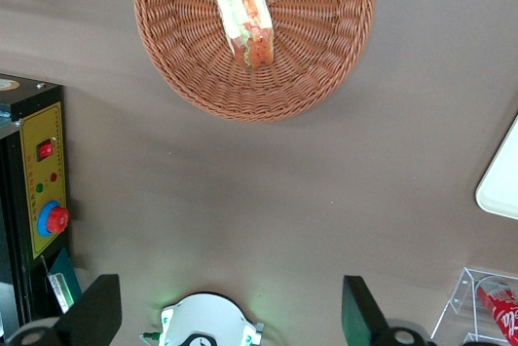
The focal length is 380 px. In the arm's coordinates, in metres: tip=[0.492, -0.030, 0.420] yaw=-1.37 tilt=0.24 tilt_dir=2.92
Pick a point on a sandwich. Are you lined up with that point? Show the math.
Sandwich: at (240, 5)
Spot straight below the gripper: (280, 92)
Offset right in the picture ~ -0.040 m
Offset up in the picture ~ 0.112 m
Picture right, in the arm's axes = (cos(yaw), sin(yaw)) = (cos(-1.37), sin(-1.37)) = (0.199, -0.980)
Picture up, in the arm's axes = (-sin(yaw), cos(yaw)) = (0.980, 0.199)
Move = offset right * picture right + offset up * picture up = -0.040 * (0.199, -0.980) + 0.112 * (0.980, 0.199) = (0.102, 0.061) m
New position = tip + move = (0.492, -0.030) + (0.102, 0.061) = (0.594, 0.031) m
Distance to move = sqrt(0.102**2 + 0.061**2) = 0.119 m
Lined up (within 0.02 m)? 0.119 >= 0.02, so no
